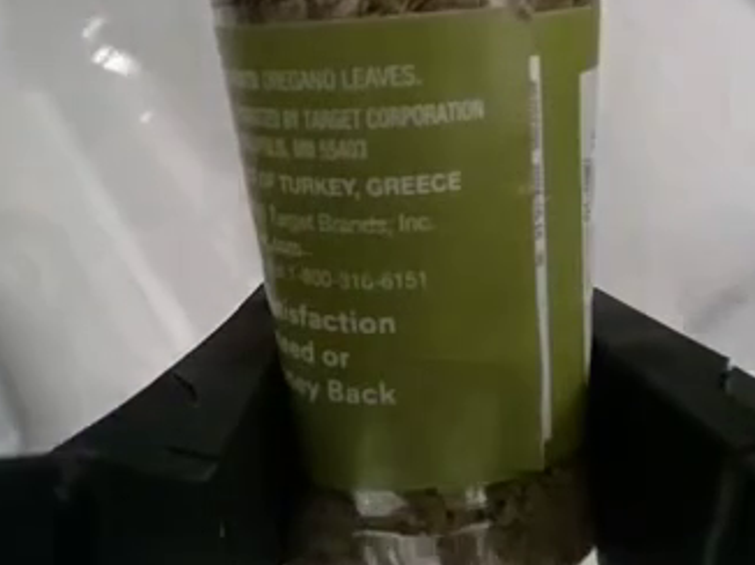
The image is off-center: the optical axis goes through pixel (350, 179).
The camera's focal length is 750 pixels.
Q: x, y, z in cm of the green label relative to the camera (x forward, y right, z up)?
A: (6.5, 0.5, 0.4)
